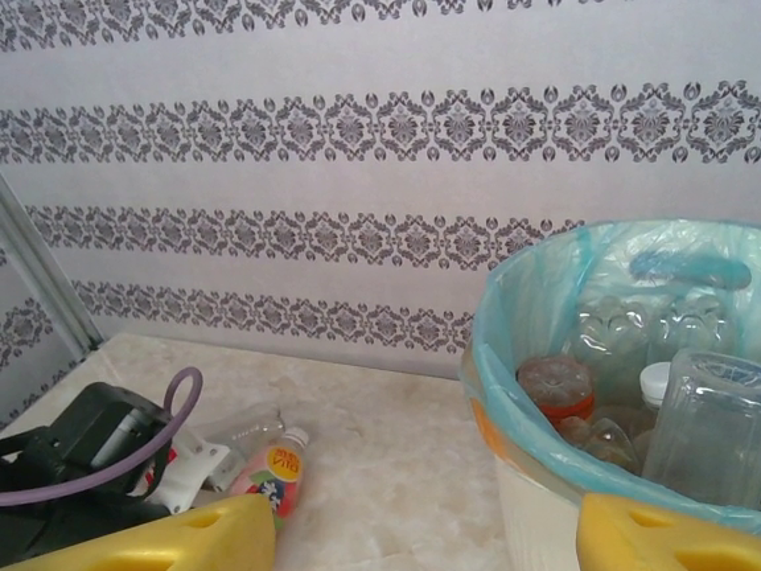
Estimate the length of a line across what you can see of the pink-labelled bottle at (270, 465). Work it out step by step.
True size ≈ 5.9 cm
Edge pixels: (255, 454), (299, 486)
Apparent size = √((299 - 255)² + (486 - 454)²) = 54 px
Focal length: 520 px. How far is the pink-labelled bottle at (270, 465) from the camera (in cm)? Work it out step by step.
Distance = focal length × true size / apparent size = 520 × 5.9 / 54 = 56.8 cm
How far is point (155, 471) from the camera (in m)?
0.388
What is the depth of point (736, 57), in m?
0.421
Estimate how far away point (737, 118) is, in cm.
44.6
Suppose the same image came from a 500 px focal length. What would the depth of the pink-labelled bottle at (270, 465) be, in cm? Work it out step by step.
Distance = focal length × true size / apparent size = 500 × 5.9 / 54 = 54.6 cm
